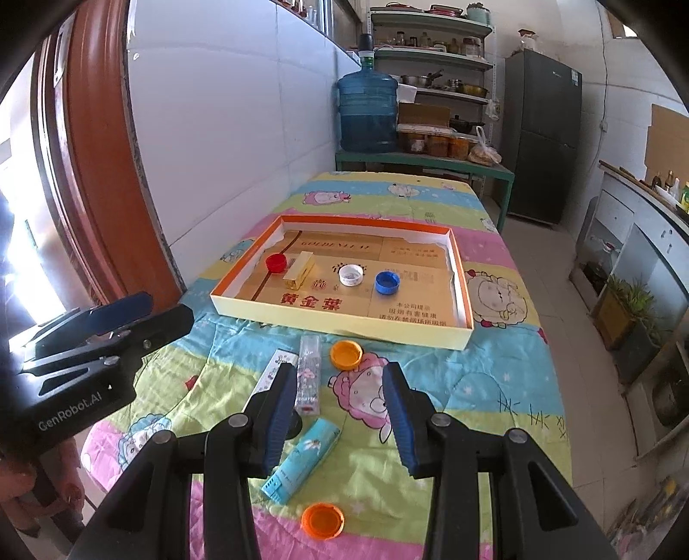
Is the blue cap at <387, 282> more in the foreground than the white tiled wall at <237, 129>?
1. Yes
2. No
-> 1
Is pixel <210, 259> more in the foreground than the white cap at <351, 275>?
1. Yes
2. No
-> 2
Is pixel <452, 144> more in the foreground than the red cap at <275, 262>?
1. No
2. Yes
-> 1
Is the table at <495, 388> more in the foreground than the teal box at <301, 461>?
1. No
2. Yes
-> 1
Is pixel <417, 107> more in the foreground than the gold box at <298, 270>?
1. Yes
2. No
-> 2
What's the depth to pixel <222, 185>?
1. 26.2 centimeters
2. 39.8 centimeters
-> 2
